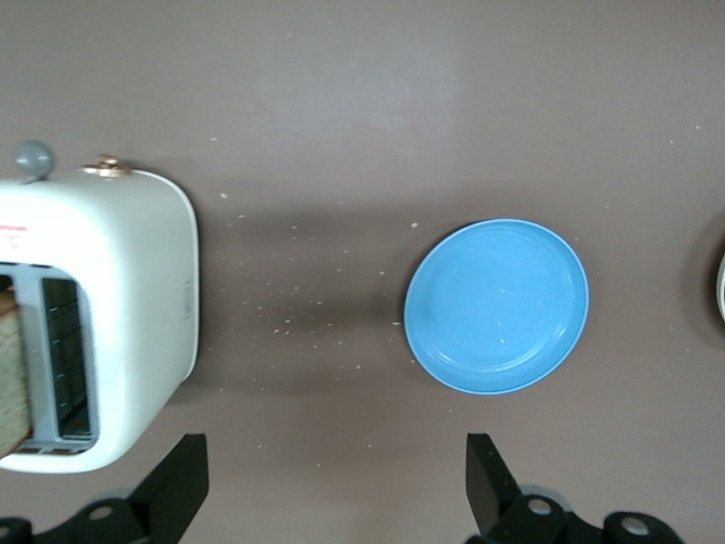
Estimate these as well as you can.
Input: Would the toaster get closer to the centre if the camera's view shifted right?
Output: no
Input: Were the blue plate at (497,307) exchanged with an item placed at the very middle of the picture, in which direction, left or right, would the blue plate at (497,307) be carried?
Output: left
